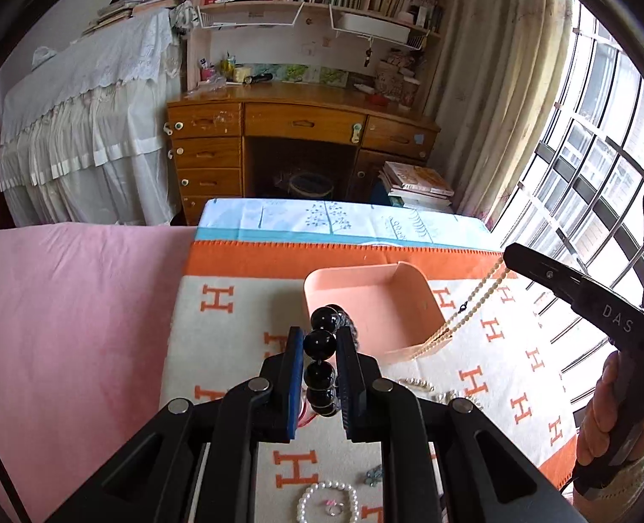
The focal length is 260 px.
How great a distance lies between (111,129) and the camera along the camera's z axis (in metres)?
0.728

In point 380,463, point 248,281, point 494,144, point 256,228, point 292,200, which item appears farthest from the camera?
point 494,144

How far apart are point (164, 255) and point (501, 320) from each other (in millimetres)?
709

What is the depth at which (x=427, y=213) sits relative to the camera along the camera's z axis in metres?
0.563

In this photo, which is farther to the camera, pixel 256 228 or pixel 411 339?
pixel 256 228

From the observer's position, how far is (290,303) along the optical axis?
35.3cm

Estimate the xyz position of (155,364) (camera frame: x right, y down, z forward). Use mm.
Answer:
(-297, 182, 369)

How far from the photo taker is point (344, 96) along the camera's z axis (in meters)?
1.047

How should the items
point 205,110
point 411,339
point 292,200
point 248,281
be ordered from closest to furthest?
point 411,339 → point 248,281 → point 292,200 → point 205,110

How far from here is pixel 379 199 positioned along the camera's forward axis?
1.019 meters

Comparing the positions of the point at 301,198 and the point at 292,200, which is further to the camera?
the point at 301,198

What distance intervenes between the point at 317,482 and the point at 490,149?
95.3 cm

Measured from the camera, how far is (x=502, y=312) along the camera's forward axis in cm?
39.5

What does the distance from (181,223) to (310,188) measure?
748mm

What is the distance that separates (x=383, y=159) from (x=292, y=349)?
113.4cm

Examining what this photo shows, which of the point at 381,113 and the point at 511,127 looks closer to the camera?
the point at 511,127

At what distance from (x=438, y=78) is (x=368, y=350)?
1.264 m

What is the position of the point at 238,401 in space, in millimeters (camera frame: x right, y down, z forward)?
(-24, 40, 65)

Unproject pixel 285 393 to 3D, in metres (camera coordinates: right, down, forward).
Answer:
(-0.011, 0.041, 0.072)

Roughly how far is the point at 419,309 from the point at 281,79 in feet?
4.718

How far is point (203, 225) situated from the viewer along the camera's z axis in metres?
0.430

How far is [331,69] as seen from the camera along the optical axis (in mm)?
1182

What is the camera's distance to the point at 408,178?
881 mm
